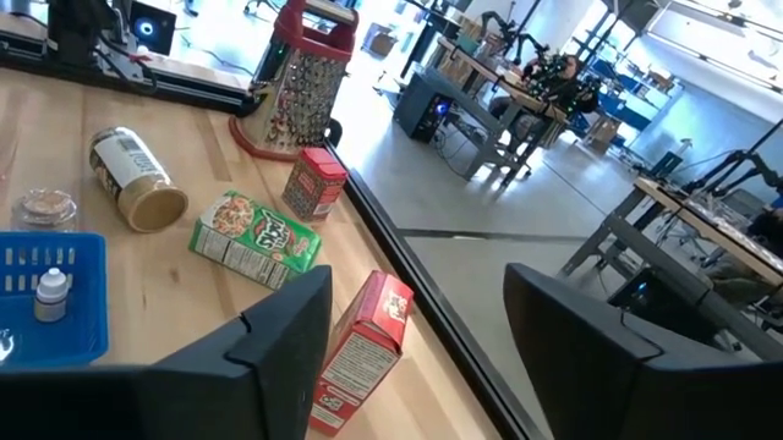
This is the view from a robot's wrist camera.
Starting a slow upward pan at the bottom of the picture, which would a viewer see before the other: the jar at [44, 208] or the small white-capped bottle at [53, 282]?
the small white-capped bottle
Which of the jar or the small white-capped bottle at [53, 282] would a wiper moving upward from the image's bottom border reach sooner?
the small white-capped bottle
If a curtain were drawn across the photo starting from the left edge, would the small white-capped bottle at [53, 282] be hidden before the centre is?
yes
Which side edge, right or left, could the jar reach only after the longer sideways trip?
right
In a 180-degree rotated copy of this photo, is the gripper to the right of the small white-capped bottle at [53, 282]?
no
